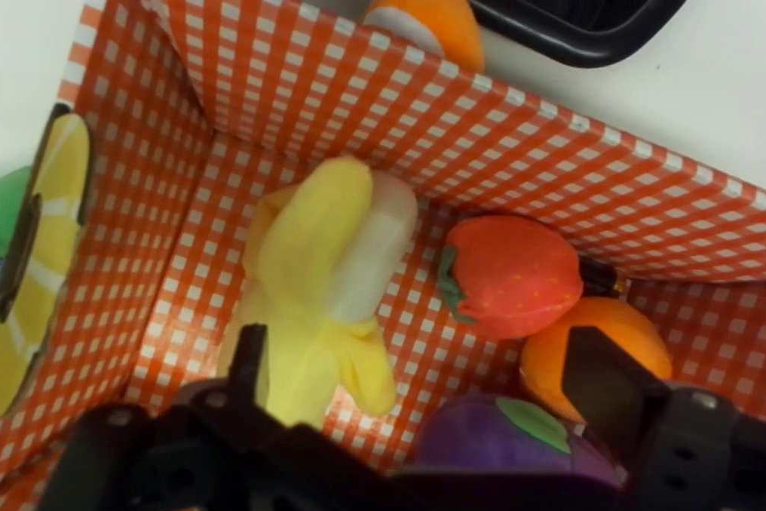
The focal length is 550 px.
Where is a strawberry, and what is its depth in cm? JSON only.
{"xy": [516, 275], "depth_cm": 20.8}
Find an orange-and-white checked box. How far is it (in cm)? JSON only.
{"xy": [139, 189], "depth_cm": 19.7}
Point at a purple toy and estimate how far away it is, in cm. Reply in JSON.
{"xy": [493, 435], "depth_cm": 21.1}
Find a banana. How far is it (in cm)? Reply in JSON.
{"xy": [305, 279], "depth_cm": 18.6}
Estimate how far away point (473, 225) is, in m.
0.224
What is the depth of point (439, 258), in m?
0.254
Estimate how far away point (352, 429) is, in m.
0.261
